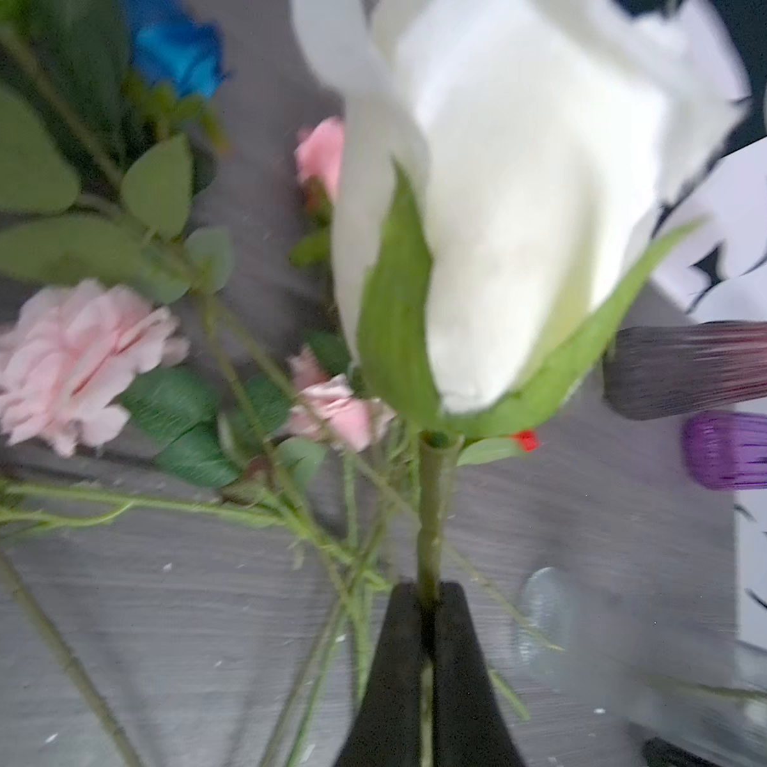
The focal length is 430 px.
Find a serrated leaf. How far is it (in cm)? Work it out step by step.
Pixel: (170, 401)
Edge pixels: (154, 369), (185, 431)
Size in the image = √((185 - 154)² + (431 - 369)²) = 69 px
Physical size ≈ 3.1 cm
Distance from the camera = focal length × physical size / size in the image = 430 × 3.1 / 69 = 19.3 cm
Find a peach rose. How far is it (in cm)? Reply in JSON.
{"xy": [357, 419], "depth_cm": 25.8}
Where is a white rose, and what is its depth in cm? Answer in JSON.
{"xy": [544, 113], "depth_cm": 5.5}
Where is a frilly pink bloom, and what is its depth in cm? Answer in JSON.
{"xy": [89, 337], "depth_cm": 17.2}
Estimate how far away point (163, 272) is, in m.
0.213
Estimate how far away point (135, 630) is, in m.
0.214
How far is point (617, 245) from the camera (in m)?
0.062
